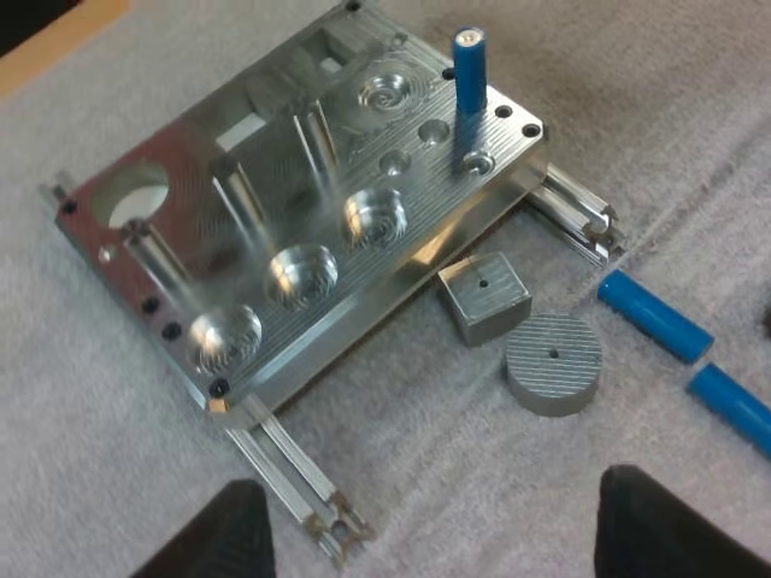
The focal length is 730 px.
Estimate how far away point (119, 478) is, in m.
0.414
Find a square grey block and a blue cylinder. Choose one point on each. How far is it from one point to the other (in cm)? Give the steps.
Square grey block: at (490, 301), depth: about 40.0 cm
Blue cylinder: at (652, 316), depth: about 39.8 cm
Gap across the image: about 8.7 cm
Depth gap = 40.0 - 39.8 = 0.2 cm
Distance = sqrt(gap across the image^2 + depth gap^2) = sqrt(8.7^2 + 0.2^2) = 8.7 cm
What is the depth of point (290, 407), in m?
0.419
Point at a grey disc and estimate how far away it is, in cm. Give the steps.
Pixel: (552, 349)
Opposite edges: (554, 314), (554, 416)
Size in pixels = 416 - 314 = 102 px
True size: about 5.3 cm
Distance from the camera = focal length * true size / size in pixels = 730 * 5.3 / 102 = 37.9 cm
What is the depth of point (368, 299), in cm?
39.2
